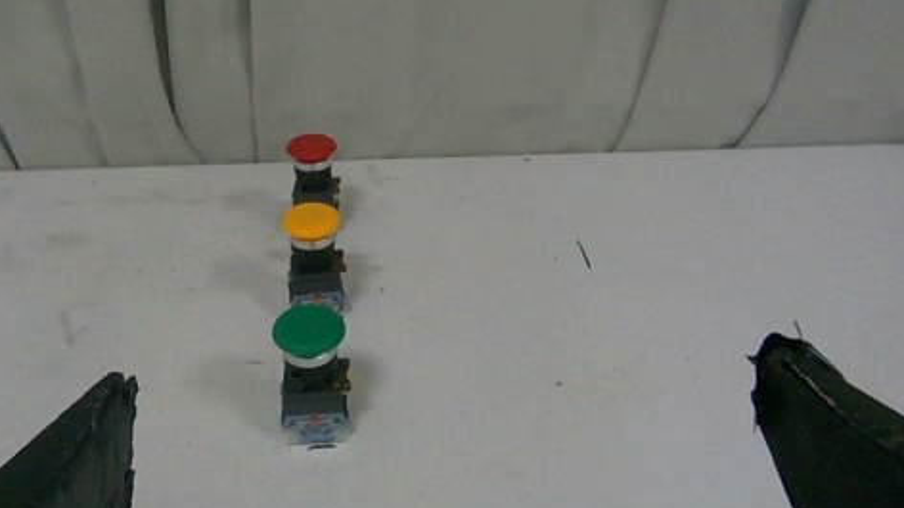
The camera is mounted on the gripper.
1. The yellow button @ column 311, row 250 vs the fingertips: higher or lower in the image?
higher
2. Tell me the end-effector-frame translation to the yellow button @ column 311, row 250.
left by 1.4 in, down by 7.7 in, forward by 12.9 in
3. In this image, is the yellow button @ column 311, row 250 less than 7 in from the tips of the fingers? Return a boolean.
false
